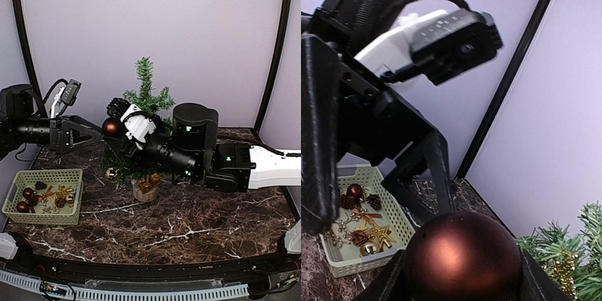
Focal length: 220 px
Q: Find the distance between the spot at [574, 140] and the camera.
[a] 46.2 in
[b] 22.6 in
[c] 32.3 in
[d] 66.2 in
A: b
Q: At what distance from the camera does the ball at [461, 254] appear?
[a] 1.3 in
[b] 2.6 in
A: b
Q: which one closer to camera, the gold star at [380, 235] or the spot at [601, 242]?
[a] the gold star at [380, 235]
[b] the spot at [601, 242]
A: b
